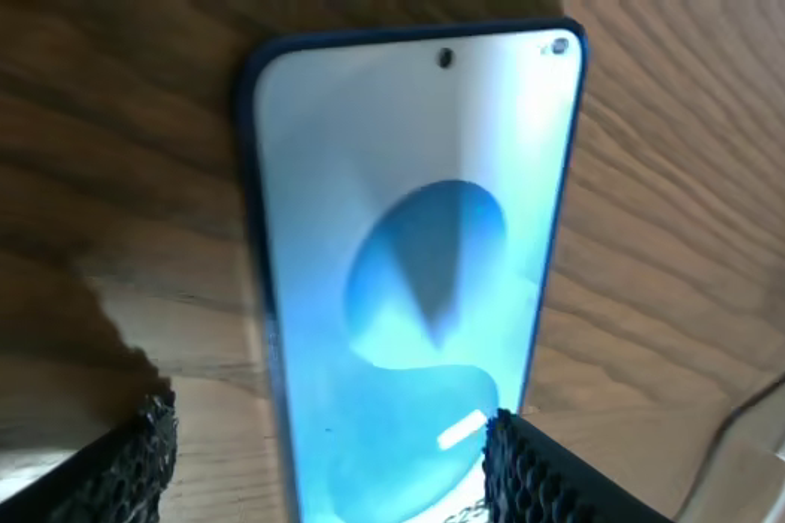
What's the lateral misalignment of the phone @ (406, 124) relative to the jaws?
=> 0.015m to the right
How far ahead, along the approach direction, is the phone from the gripper fingers?
A. 0.035m B. 0.018m
=> B
How far should the fingers shift up or down, in the wrist frame, to be in line with the phone?
A. 0.057m up B. 0.057m down
=> A
